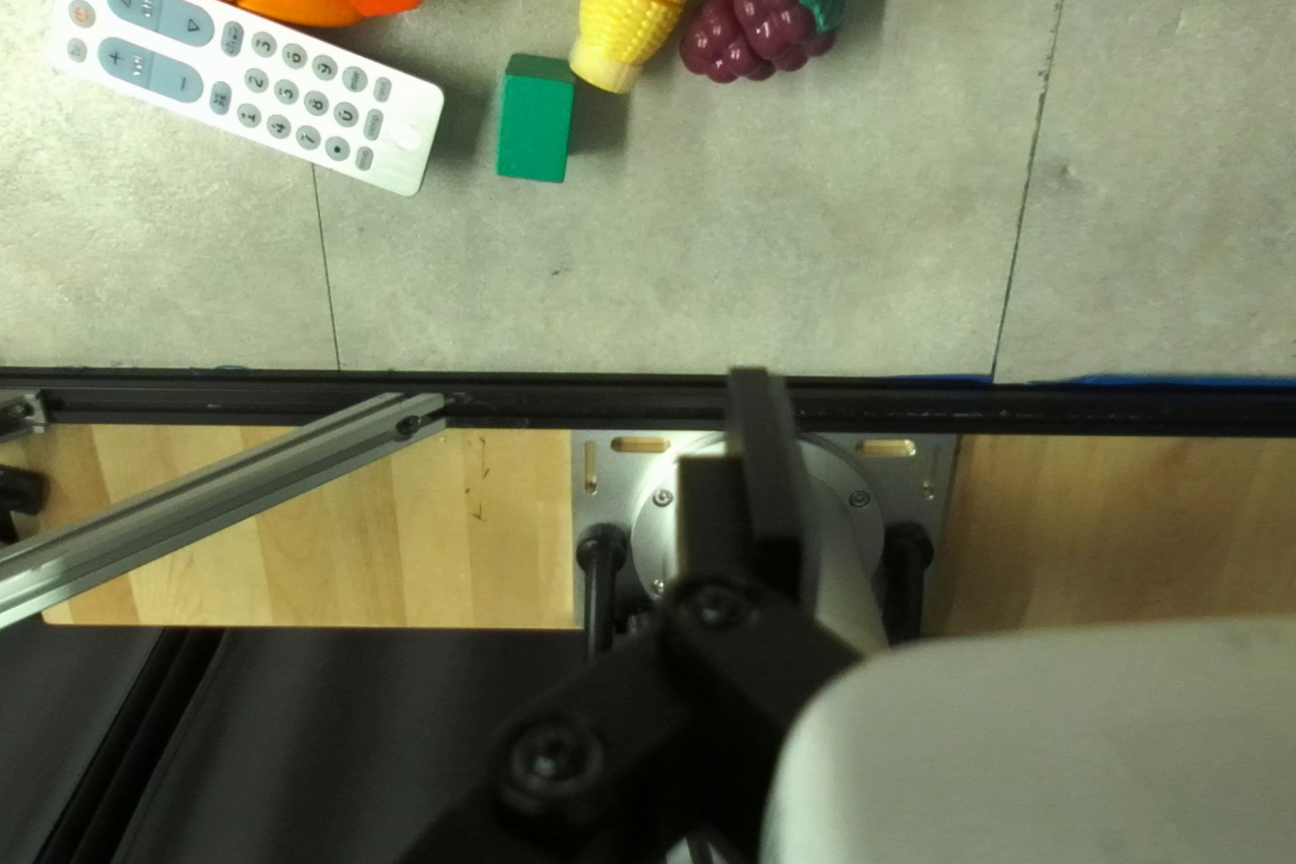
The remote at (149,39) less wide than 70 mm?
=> yep
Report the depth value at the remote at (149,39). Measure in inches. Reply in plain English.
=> Looking through the camera, the remote at (149,39) is about 16.4 in away.
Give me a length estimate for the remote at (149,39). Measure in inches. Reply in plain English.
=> Along its longest axis, the remote at (149,39) measures 5.9 in.
